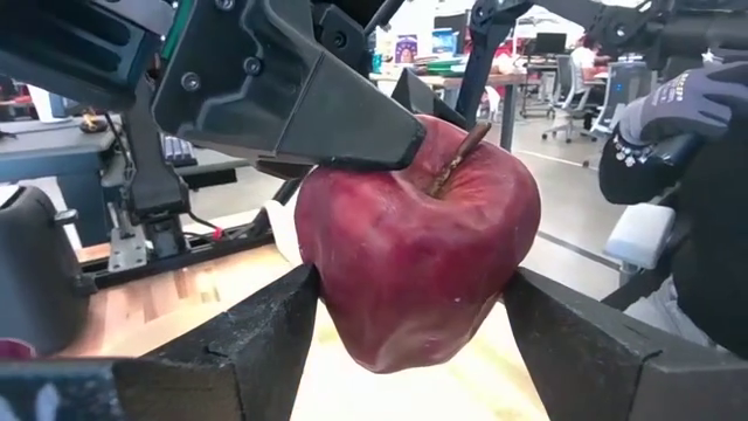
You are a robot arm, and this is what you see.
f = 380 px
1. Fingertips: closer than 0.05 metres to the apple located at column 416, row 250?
yes
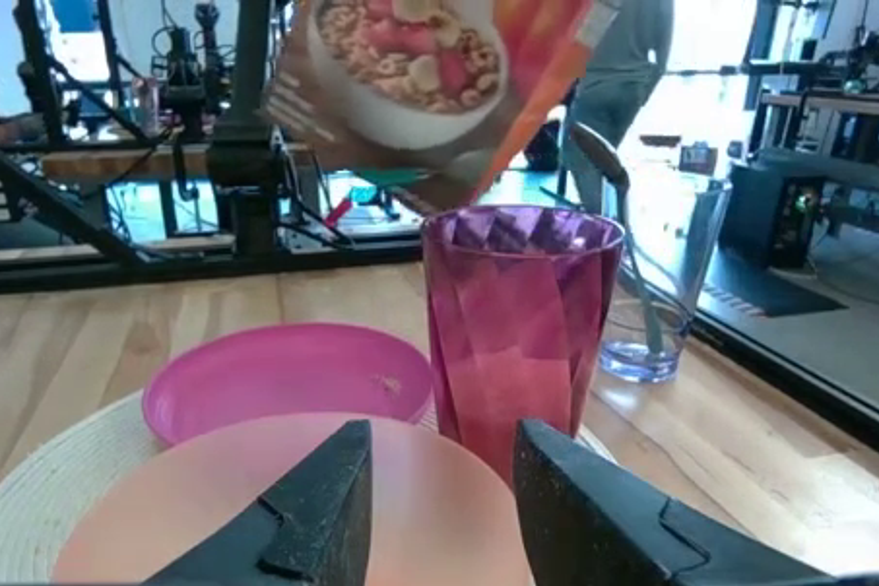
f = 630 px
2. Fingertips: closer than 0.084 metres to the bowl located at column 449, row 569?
no
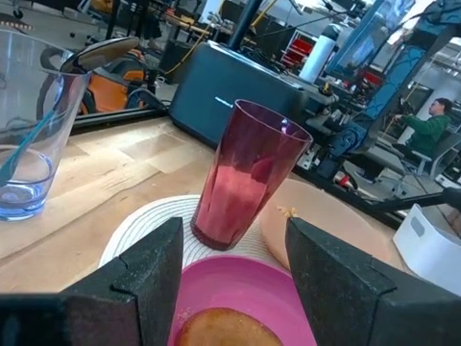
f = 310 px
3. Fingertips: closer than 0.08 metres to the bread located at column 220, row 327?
no
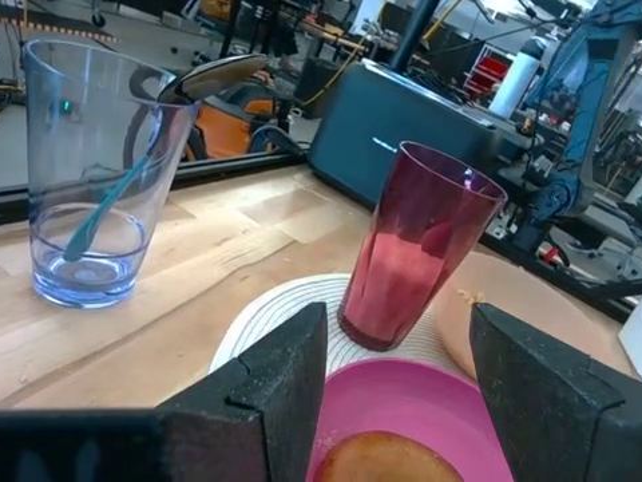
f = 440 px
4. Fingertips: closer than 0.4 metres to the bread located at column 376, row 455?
yes
